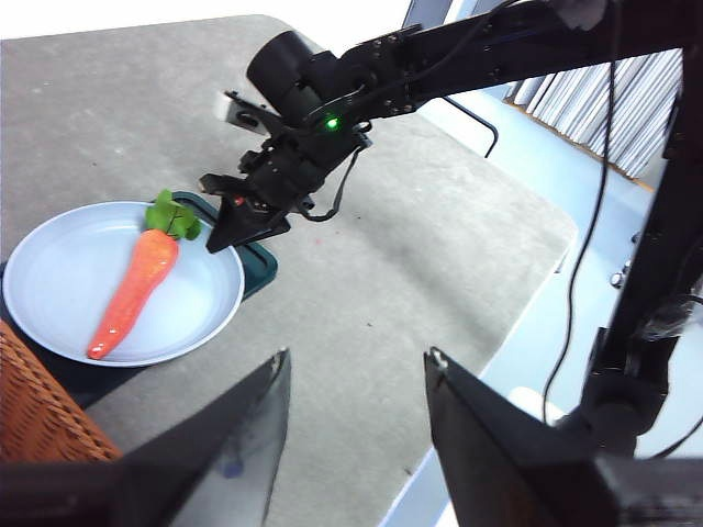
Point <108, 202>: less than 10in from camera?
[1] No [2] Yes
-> 1
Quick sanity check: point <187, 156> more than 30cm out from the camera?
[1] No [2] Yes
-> 2
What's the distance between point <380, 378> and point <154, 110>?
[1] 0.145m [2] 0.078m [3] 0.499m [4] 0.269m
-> 3
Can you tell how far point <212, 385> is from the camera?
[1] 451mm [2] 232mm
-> 1
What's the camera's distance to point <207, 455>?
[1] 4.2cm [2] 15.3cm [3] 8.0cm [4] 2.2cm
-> 3
